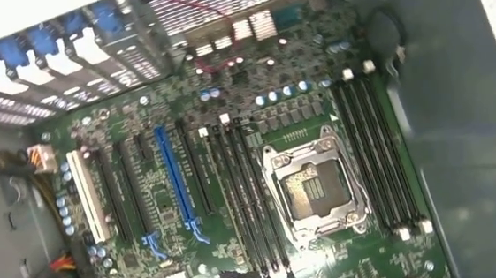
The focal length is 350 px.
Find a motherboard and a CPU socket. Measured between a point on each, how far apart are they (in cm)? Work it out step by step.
Motherboard: pixel (264, 164), depth ≈ 31.8 cm
CPU socket: pixel (319, 195), depth ≈ 31.5 cm
Gap in the image plane ≈ 5.7 cm
Depth gap = 31.8 - 31.5 = 0.3 cm
Total distance = √(gap in the image plane² + depth gap²) = √(5.7² + 0.3²) = 5.7 cm
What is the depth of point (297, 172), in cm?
31.5
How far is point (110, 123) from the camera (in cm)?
32.8
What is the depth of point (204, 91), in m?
0.323
